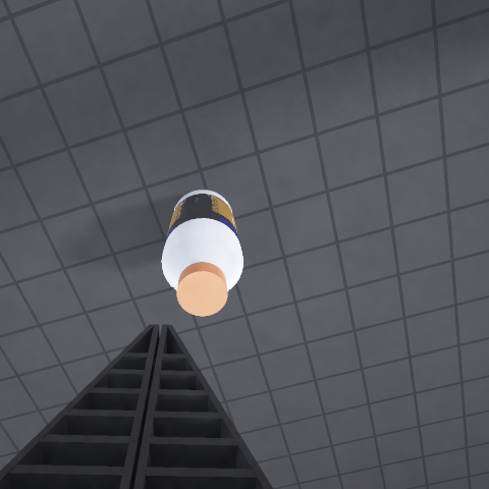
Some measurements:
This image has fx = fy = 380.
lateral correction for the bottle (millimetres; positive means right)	14
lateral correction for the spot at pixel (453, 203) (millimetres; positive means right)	248
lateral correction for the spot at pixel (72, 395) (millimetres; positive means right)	-133
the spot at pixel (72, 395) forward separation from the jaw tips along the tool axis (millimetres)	234
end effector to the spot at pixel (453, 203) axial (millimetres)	232
